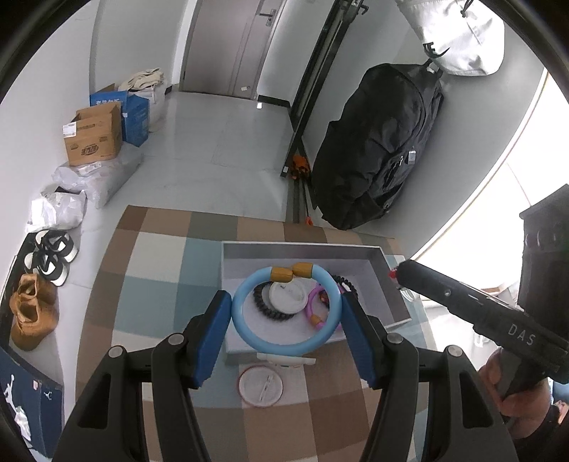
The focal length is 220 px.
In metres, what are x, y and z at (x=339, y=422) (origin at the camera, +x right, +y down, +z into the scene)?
(0.055, 0.177, 0.158)

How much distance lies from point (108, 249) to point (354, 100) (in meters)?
0.574

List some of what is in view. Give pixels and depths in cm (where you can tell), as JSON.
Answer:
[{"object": "black backpack", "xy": [376, 149], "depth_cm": 38.7}, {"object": "checked tablecloth", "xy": [153, 284], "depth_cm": 19.6}, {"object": "grey box", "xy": [302, 250], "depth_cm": 21.7}, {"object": "white round tin", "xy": [287, 295], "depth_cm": 22.7}, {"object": "purple bangle", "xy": [315, 302]}, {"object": "black beaded bracelet", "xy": [263, 307]}]

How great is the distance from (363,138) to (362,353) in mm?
432

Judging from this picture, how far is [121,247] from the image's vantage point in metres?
0.206

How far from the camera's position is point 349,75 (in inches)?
30.26

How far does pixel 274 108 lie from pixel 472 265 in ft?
7.175

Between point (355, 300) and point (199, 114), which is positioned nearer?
point (355, 300)

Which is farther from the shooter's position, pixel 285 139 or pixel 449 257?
pixel 285 139

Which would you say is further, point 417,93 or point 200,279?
point 417,93

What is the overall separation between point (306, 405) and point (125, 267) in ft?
0.771

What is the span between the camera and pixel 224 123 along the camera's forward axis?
140.3 centimetres

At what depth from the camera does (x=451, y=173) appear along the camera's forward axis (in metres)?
0.329

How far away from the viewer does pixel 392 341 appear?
70 mm

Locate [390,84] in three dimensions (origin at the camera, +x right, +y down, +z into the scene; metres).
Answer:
(0.222, -0.329, 0.327)

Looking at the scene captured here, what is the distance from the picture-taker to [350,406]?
0.560ft

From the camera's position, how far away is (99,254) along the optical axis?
0.567m

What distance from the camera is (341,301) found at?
0.357ft
